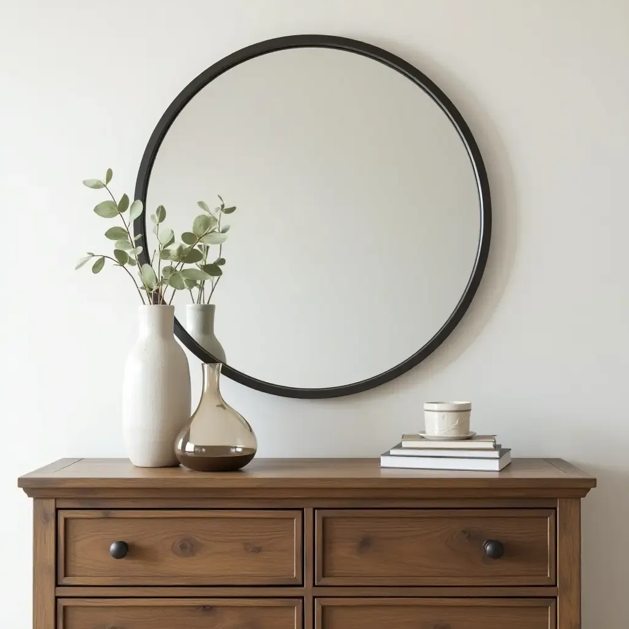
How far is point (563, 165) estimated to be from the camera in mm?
1922

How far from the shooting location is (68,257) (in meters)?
1.96

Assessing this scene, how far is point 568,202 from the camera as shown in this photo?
192 centimetres

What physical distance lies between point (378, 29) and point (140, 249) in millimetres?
865

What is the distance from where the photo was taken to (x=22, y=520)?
1932 mm

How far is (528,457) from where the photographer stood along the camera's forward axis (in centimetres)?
190

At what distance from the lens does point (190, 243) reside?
174cm

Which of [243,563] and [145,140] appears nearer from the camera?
[243,563]

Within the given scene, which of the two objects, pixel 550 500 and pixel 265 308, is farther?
pixel 265 308

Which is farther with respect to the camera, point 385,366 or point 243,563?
point 385,366

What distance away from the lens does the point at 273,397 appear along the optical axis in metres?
1.93

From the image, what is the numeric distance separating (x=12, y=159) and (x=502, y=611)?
5.35 feet

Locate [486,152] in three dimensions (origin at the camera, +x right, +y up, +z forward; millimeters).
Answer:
(450, 424, 1934)

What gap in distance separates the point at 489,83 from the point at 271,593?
137 centimetres

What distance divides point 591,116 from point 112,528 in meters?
1.54

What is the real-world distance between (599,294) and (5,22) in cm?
173

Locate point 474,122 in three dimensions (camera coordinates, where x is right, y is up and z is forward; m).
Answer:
(0.42, 0.50, 1.94)

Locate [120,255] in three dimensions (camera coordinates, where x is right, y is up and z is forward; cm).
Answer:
(-45, 14, 171)

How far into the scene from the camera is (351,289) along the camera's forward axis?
1.92 m

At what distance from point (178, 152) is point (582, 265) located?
3.60 feet

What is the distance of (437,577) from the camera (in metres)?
1.49
